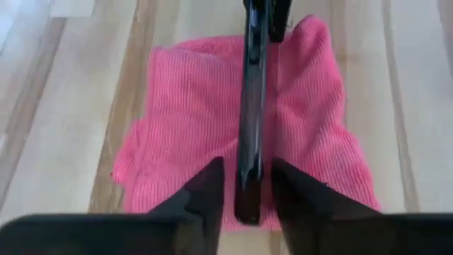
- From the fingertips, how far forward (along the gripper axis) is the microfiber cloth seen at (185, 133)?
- 0.044 meters
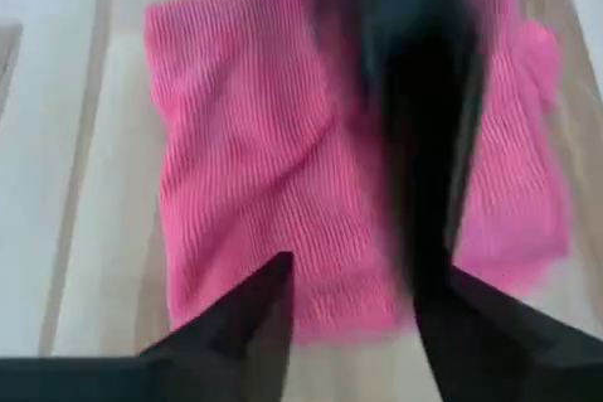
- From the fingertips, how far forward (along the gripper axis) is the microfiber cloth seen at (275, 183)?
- 0.048 meters
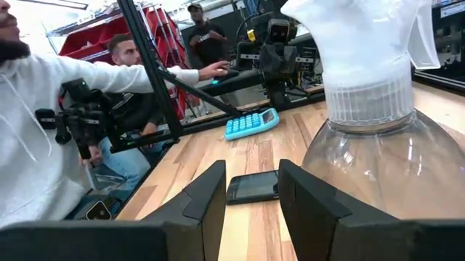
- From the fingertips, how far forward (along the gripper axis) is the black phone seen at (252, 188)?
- 0.242 meters
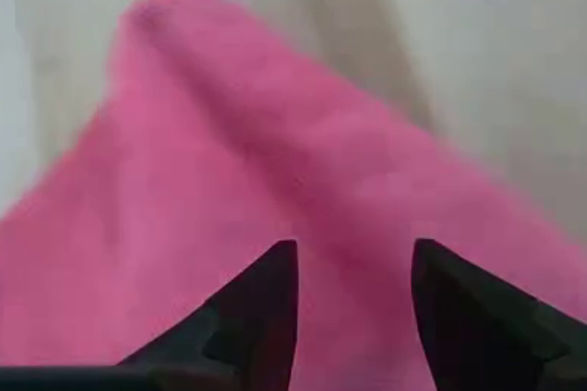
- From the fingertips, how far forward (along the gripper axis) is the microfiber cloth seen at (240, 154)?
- 0.041 meters
